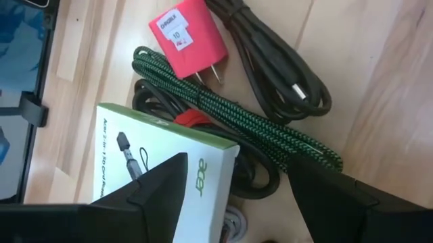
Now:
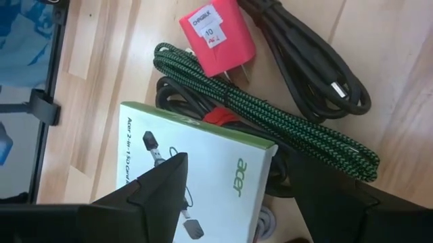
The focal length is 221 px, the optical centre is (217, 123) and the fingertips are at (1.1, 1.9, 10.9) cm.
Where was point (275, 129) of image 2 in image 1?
[244, 131]
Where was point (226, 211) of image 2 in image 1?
[189, 210]
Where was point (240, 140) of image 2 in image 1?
[202, 140]
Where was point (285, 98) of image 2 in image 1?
[251, 99]
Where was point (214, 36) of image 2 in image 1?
[181, 39]
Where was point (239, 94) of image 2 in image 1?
[209, 96]
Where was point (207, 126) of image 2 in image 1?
[175, 127]
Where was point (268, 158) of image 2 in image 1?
[228, 158]
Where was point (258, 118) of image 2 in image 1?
[227, 120]
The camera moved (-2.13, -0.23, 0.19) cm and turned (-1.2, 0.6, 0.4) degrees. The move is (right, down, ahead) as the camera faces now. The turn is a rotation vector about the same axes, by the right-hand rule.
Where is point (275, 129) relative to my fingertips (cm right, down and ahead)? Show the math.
In image 1: (244, 131)
Lens distortion: small
With the camera's turn undone = (244, 131) rotated by (1.2, -0.6, -0.4) degrees = (242, 126)
Disparity in x = 242 - 275 = -33 px
Pixels from centre = 242 - 217 = 25 px
Depth = (focal length * move right - pixels from centre * move ahead) / disparity = (221 * (-2.13) - 25 * 0.19) / (-33) = (-470.73 - 4.75) / (-33) = -475.48 / (-33) = 14.4 cm
Right of the camera = (x - centre x) * depth / focal length = (275 - 217) * 14.4 / 221 = 3.8 cm
Down from the camera = (y - centre y) * depth / focal length = (129 - 123) * 14.4 / 221 = 0.4 cm
From the fingertips = (right, down, depth) - fingertips = (3.8, 0.4, 14.4) - (1.1, 1.9, 10.9) = (2.7, -1.5, 3.5) cm
Between the fingers? no
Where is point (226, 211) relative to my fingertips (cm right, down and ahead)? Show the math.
In image 1: (189, 210)
Lens distortion: small
With the camera's turn undone = (189, 210) rotated by (1.2, -0.6, -0.4) degrees = (187, 205)
Disparity in x = 187 - 226 = -39 px
Pixels from centre = 187 - 217 = -30 px
Depth = (focal length * move right - pixels from centre * move ahead) / disparity = (221 * (-2.13) - (-30) * 0.19) / (-39) = (-470.73 - (-5.7)) / (-39) = -465.03 / (-39) = 11.9 cm
Right of the camera = (x - centre x) * depth / focal length = (226 - 217) * 11.9 / 221 = 0.5 cm
Down from the camera = (y - centre y) * depth / focal length = (211 - 123) * 11.9 / 221 = 4.7 cm
From the fingertips = (right, down, depth) - fingertips = (0.5, 4.7, 11.9) - (1.1, 1.9, 10.9) = (-0.6, 2.8, 1.0) cm
Between the fingers? no
